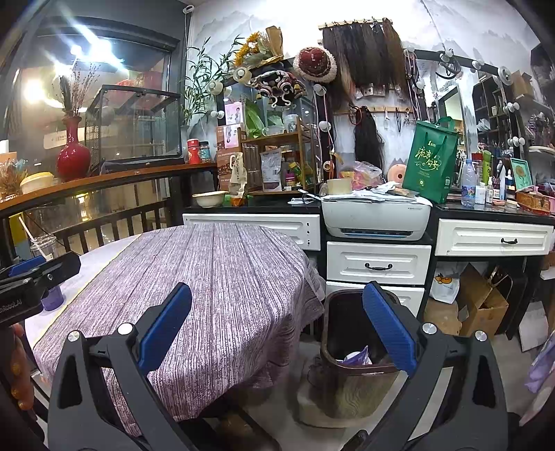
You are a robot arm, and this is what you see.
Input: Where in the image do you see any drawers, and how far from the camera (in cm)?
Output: (378, 262), 77.0 centimeters
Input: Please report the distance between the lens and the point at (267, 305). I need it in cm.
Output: 29.7
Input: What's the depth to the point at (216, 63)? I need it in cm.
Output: 119.2
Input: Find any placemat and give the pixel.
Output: No placemat in view
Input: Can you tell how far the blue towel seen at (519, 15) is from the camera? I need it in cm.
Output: No blue towel in this image
